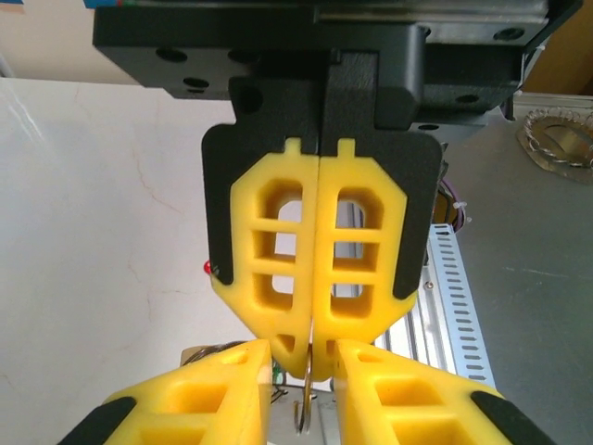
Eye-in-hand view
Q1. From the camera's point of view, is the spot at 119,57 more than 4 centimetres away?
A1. yes

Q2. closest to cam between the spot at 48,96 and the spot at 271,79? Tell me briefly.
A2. Looks like the spot at 271,79.

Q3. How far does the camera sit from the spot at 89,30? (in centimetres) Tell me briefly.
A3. 67.5 centimetres or so.

